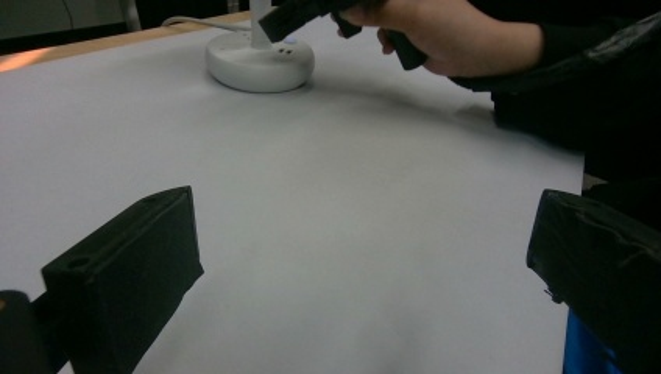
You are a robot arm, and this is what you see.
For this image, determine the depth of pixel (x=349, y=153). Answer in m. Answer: 0.288 m
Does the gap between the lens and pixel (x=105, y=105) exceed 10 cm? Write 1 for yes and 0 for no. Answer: 1
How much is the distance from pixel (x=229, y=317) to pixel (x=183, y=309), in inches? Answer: 0.9 in
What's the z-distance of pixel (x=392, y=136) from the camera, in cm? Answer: 31.6 cm
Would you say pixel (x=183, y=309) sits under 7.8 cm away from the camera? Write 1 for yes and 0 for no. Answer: 0
